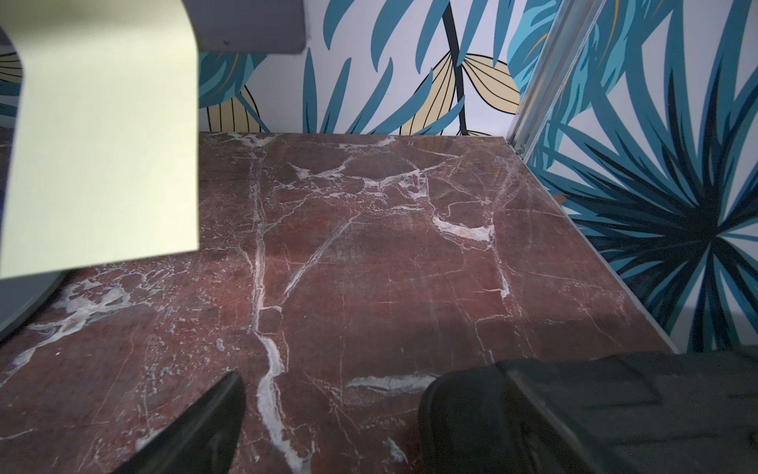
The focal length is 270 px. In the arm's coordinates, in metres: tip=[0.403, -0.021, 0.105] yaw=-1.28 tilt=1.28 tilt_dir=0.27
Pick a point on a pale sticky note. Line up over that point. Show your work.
Pale sticky note: pixel (101, 198)
Spot straight below the gripper: (365, 444)
Error right in the image ≈ -0.078 m
Error up in the image ≈ 0.023 m
Image right, in the arm's axes = (cos(yaw), sin(yaw)) = (cos(-1.28), sin(-1.28)) = (0.287, -0.958)
Image up, in the arm's axes = (-sin(yaw), cos(yaw)) = (0.958, 0.287)
Move = error right × image right + error up × image up = -0.078 × (0.287, -0.958) + 0.023 × (0.958, 0.287) = (0.000, 0.081) m
Goal = tip + move = (0.403, -0.021) + (0.000, 0.081) = (0.403, 0.060) m
Distance to move = √(0.000² + 0.081²) = 0.081 m
Already lined up (within 0.02 m)? 0.081 ≥ 0.02, so no
